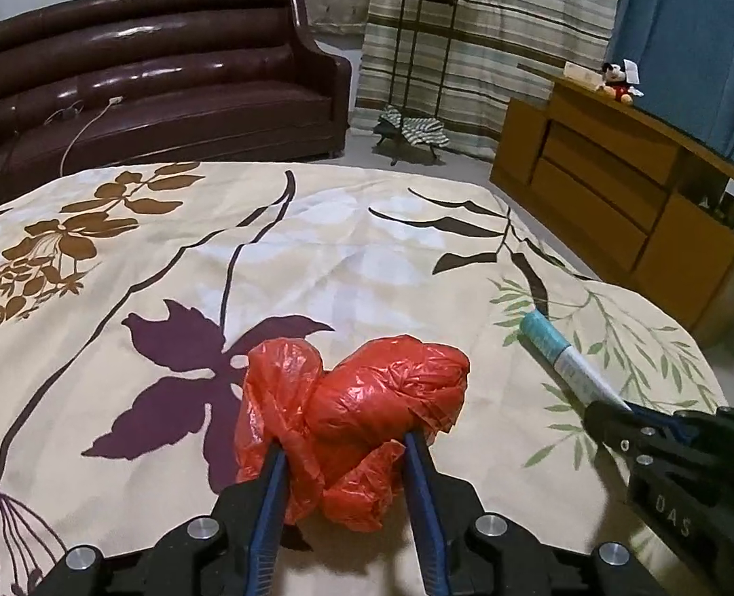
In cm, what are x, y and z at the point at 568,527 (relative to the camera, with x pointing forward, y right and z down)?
(13.9, 8.6, 9.2)

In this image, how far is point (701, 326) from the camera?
1089 millimetres

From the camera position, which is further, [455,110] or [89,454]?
[455,110]

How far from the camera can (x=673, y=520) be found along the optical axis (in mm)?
85

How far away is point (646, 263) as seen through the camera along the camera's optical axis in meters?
1.270

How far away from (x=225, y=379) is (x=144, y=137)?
5.353ft

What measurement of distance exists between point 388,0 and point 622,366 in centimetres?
249.1

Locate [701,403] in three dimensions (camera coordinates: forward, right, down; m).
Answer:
(0.200, 0.220, 0.060)

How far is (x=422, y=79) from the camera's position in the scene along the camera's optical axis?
2083 mm

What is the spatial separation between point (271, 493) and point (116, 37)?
2318 millimetres

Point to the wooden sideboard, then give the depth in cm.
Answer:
(624, 208), 133.4 cm

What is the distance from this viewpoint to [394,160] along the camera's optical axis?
2148mm

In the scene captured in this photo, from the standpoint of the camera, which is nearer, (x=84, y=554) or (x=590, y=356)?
(x=84, y=554)

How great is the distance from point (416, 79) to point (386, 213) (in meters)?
2.103

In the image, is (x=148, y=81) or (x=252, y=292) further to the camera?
(x=148, y=81)

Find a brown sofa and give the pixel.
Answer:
(150,92)

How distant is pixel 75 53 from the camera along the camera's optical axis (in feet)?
4.597

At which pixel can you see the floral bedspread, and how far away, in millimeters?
(67,311), 192 millimeters

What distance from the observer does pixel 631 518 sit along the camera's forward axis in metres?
0.143

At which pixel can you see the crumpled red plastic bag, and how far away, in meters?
(363,408), 0.108 meters

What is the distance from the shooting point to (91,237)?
0.250 metres
